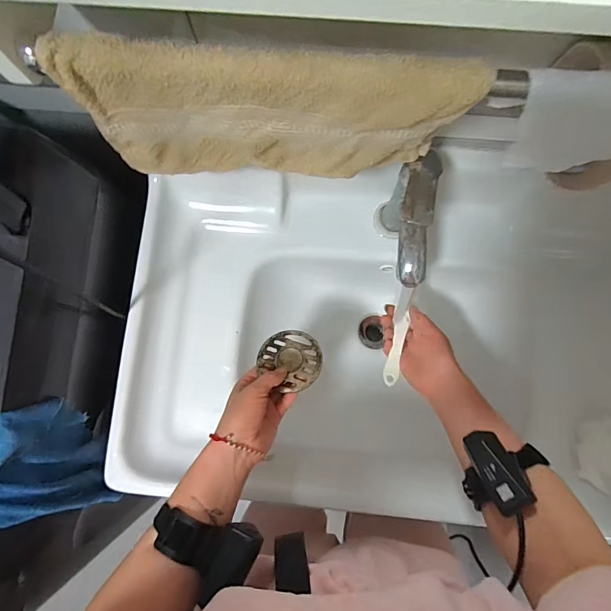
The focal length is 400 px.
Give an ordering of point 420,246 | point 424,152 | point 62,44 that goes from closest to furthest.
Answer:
point 62,44 < point 424,152 < point 420,246

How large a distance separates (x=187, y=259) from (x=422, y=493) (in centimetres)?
49.6

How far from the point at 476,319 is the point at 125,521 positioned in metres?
0.595

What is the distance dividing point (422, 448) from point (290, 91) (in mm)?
542

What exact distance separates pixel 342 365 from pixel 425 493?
229 mm

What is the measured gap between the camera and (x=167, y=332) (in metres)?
0.562

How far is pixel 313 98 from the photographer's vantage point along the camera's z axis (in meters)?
0.307

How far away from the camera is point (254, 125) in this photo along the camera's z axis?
0.346m

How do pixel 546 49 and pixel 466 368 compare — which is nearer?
pixel 546 49

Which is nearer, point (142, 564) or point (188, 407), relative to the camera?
point (142, 564)

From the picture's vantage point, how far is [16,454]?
0.400 metres

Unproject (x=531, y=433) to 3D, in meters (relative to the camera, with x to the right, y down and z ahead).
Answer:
(0.315, 0.178, 0.553)

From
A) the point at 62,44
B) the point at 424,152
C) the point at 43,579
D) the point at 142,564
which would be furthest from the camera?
the point at 43,579

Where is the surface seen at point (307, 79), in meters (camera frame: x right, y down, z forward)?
(0.001, -0.165, 0.290)

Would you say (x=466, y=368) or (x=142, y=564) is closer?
(x=142, y=564)

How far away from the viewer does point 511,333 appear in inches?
23.11

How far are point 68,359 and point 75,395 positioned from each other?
4.5cm

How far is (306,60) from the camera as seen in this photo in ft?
0.924

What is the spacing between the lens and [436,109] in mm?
297

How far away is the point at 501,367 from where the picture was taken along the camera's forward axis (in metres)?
0.589

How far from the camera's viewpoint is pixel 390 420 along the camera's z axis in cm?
65.1

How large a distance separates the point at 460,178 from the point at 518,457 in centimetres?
39.8

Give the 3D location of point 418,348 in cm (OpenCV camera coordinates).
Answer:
(14.9, 5.7, 52.8)
